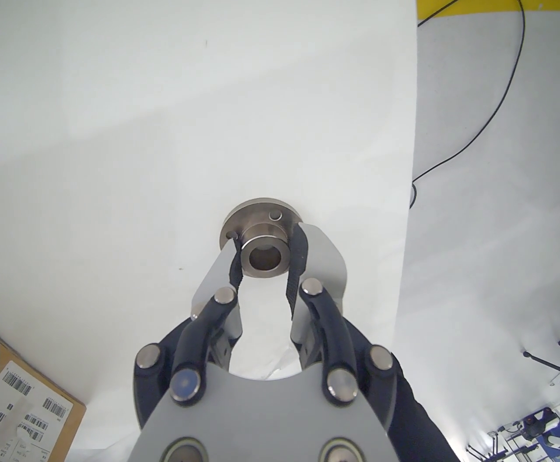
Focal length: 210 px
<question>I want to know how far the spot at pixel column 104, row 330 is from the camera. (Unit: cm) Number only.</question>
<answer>17.8</answer>
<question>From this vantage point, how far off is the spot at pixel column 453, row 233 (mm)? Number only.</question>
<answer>863</answer>
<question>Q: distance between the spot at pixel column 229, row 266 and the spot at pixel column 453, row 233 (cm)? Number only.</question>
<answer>112.2</answer>
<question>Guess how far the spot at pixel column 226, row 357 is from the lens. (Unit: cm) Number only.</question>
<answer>8.1</answer>
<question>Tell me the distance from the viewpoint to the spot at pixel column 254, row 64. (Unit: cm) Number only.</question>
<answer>9.2</answer>
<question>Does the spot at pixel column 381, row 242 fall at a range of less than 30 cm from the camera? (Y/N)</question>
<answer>Y</answer>
